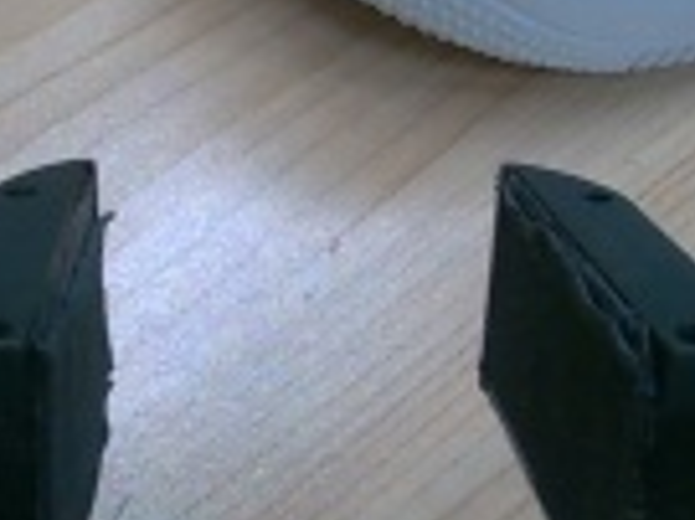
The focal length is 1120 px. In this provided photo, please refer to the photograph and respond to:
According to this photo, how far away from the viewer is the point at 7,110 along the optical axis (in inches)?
6.17

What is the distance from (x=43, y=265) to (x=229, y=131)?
3.31 inches

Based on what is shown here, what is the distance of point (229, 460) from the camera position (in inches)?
5.60

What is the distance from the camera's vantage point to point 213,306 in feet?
0.499

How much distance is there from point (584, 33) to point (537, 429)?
9.8 cm

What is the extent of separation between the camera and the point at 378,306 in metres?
0.160

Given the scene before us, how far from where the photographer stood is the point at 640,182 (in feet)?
0.614

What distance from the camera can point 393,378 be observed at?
155 mm

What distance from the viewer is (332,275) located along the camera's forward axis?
160 millimetres

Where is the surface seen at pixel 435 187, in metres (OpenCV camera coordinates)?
(0.013, -0.011, 0.173)

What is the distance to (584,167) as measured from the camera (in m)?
0.185

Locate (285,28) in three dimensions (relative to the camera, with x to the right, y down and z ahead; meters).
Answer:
(-0.010, -0.037, 0.180)

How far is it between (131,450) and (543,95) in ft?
0.307

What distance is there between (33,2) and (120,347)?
0.058 metres

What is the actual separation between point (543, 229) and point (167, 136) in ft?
0.257

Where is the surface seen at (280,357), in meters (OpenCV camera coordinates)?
(-0.009, 0.013, 0.151)

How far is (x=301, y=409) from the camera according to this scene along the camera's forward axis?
0.488 feet
